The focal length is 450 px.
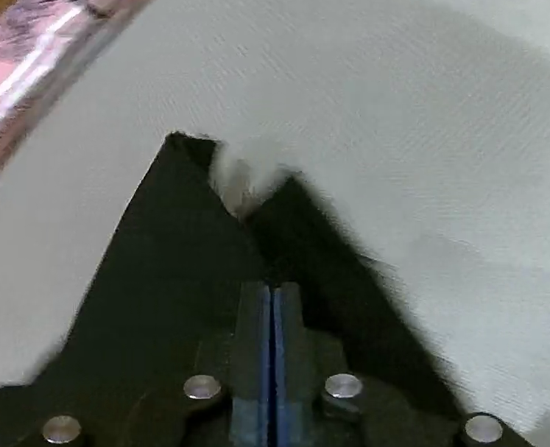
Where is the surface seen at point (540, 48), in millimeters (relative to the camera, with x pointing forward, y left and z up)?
(191, -136, 86)

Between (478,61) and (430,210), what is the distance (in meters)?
0.09

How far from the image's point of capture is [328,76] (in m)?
0.26

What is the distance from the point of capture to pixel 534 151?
0.568 feet

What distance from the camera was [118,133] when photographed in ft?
1.17

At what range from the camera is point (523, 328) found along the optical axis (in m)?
0.15

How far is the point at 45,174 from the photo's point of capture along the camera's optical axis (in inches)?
15.84

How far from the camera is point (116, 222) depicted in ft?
1.01

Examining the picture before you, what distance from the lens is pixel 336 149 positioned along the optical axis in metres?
0.23

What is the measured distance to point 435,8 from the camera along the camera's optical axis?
9.22 inches

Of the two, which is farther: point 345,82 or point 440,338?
point 345,82

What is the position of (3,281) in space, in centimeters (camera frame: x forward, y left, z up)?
(36.7, 25.0, -5.9)

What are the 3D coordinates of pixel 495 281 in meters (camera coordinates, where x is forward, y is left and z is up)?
(0.163, -0.086, -0.024)

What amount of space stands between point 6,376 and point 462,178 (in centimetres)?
35.5

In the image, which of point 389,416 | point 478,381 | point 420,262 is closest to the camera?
point 389,416

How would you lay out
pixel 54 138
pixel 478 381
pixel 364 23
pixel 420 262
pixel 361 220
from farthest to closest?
pixel 54 138, pixel 364 23, pixel 361 220, pixel 420 262, pixel 478 381

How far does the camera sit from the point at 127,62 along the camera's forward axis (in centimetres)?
40.7

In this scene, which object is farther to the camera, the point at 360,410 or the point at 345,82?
the point at 345,82

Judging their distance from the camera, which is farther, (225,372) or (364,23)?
(364,23)

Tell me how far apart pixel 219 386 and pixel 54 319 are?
268 millimetres

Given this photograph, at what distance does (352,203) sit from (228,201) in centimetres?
7.6

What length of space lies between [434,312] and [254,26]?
25.0 centimetres

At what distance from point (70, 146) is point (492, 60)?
1.192 feet
